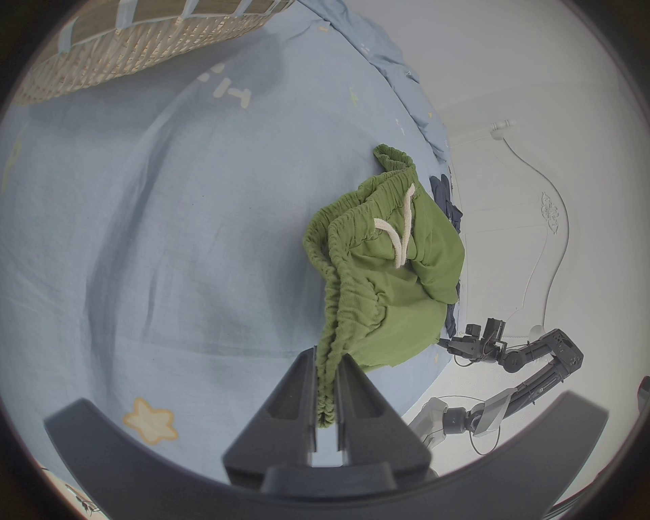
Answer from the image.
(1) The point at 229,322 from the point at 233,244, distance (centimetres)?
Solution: ~4.9 centimetres
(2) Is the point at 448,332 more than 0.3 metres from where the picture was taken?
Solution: yes
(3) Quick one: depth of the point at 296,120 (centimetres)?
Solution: ~14.2 centimetres
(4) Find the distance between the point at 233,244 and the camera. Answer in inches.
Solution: ~4.1 inches
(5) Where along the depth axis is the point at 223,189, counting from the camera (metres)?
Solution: ~0.100 metres
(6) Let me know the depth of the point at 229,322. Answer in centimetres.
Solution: ~9.9 centimetres
